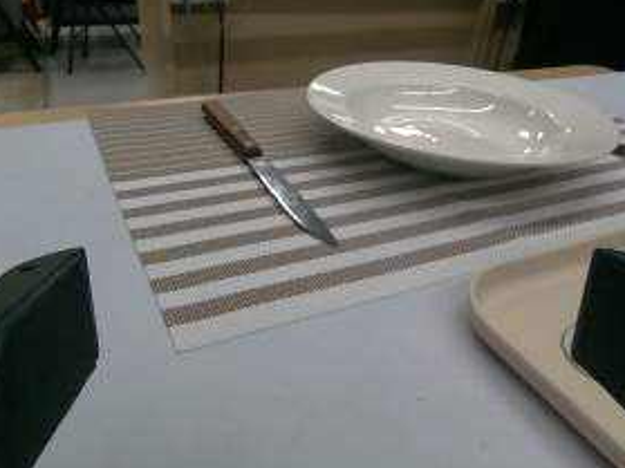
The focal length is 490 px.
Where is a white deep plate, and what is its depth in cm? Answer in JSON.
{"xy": [464, 122], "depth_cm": 39.4}
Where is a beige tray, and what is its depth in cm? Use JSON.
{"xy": [527, 289], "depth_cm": 22.6}
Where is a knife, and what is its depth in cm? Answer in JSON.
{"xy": [290, 200], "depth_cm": 28.8}
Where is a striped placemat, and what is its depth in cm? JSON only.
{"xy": [245, 276], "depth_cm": 22.9}
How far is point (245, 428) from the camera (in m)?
0.163
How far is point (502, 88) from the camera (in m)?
0.404
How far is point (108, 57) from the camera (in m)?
3.198
